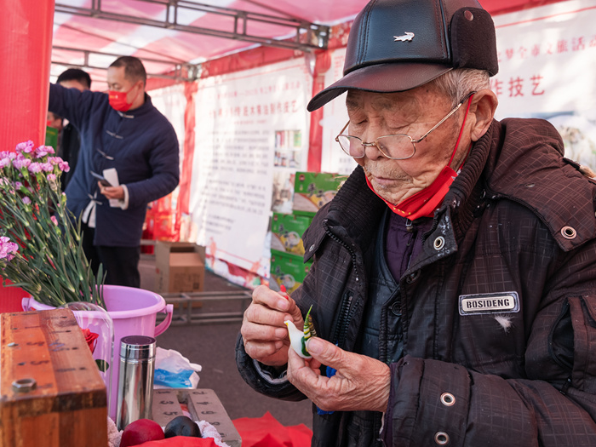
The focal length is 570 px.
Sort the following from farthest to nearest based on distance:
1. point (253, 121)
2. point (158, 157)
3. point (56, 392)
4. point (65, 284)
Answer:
point (253, 121) → point (158, 157) → point (65, 284) → point (56, 392)

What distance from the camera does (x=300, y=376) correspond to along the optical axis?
3.33 ft

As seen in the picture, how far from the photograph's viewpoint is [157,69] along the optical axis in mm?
9228

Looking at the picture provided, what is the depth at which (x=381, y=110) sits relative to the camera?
1.10 m

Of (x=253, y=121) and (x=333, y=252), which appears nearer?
(x=333, y=252)

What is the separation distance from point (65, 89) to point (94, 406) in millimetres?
3248

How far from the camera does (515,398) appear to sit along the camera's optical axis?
0.91 m

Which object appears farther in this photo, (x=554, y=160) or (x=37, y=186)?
(x=37, y=186)

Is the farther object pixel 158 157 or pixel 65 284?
pixel 158 157

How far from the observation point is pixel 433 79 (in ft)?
3.40

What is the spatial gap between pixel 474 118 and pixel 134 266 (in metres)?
2.78

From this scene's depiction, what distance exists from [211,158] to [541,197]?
286 inches

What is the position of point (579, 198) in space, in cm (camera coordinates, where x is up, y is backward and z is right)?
(4, -98, 49)

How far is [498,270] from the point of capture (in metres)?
1.02

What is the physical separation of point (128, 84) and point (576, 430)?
3094 mm

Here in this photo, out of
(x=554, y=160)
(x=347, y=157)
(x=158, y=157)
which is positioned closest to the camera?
(x=554, y=160)

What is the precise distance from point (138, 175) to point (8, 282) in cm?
168

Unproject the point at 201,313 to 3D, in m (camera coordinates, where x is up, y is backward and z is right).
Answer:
(-0.95, -6.07, -1.01)

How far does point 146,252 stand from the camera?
9.46 metres

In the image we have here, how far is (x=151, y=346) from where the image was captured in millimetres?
1368

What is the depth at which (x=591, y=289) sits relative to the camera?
0.94 m

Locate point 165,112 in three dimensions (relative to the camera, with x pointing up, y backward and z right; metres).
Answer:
(1.91, -9.84, -2.27)

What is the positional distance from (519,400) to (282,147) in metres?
5.63
